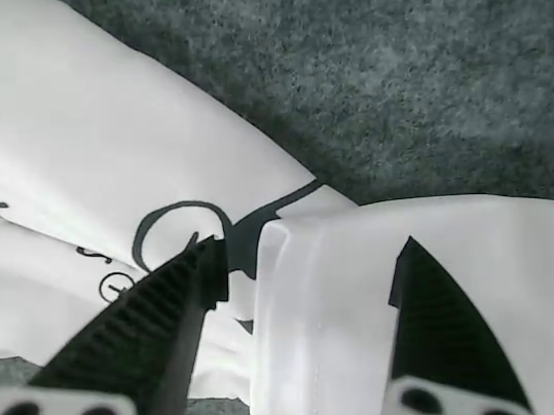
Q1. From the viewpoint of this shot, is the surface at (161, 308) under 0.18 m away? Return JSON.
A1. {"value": true}

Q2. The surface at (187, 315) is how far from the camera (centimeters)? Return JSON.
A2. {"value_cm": 10.3}

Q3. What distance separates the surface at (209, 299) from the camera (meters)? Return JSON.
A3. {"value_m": 0.121}

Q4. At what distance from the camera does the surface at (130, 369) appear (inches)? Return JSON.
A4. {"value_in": 3.4}

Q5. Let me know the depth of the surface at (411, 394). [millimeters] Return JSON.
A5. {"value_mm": 80}

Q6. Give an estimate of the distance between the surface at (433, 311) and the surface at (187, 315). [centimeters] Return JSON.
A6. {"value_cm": 5.3}

